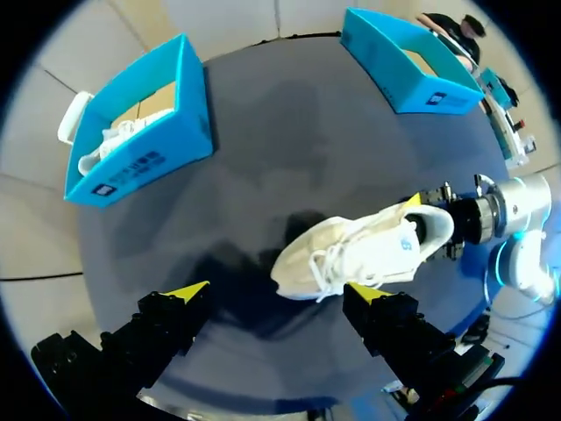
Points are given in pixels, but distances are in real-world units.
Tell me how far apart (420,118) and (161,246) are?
65.8 centimetres

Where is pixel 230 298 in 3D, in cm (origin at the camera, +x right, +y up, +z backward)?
(-8.7, -14.9, -29.9)

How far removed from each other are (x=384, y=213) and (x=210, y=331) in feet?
1.212

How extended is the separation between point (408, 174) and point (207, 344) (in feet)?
1.762

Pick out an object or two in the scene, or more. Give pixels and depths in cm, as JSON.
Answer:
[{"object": "sneaker", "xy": [368, 250], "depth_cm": 19.9}]

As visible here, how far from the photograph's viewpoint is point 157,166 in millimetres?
284

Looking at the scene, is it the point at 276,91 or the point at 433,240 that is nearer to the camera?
the point at 433,240

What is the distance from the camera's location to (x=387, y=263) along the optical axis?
19.5 cm

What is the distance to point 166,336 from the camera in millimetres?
47

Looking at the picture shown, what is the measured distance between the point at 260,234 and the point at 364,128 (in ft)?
0.947

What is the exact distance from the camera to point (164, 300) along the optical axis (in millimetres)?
65

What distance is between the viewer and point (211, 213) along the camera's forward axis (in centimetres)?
31.4

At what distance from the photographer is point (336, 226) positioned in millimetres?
255

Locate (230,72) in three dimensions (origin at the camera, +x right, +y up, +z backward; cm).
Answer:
(-12.1, 35.3, -34.8)

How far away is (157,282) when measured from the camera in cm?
30.7

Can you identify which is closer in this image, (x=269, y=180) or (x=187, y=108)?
(x=187, y=108)

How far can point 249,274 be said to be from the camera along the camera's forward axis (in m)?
0.301
